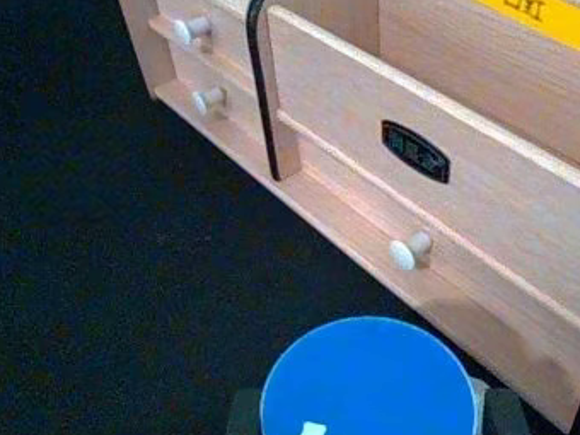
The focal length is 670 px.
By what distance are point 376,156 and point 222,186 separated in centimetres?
10.4

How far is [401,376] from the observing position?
0.150 meters

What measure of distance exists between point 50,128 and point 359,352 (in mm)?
266

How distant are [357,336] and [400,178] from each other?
0.086m

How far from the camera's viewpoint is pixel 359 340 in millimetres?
156

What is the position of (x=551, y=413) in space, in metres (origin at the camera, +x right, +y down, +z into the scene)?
(0.086, 0.064, 0.215)

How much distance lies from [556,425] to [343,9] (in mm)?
175

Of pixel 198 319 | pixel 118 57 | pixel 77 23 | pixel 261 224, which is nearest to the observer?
pixel 198 319

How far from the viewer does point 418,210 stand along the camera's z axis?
0.227m

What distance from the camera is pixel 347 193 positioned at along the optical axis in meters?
0.281

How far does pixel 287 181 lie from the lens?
30.2 cm

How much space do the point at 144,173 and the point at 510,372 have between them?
0.195m

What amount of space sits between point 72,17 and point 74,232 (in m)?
0.207

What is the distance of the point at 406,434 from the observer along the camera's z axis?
0.144 meters

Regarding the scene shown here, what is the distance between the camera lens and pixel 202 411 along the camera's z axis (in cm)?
23.6

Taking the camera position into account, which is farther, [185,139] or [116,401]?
[185,139]

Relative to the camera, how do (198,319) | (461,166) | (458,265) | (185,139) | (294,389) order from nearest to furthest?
(294,389) < (461,166) < (458,265) < (198,319) < (185,139)

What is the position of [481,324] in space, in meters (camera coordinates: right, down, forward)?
(0.068, 0.038, 0.235)

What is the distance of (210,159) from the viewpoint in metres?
0.333

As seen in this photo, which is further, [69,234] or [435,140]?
[69,234]

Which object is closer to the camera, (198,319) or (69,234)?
(198,319)

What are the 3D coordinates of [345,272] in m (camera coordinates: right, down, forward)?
(0.023, 0.022, 0.273)

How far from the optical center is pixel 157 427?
0.234 meters
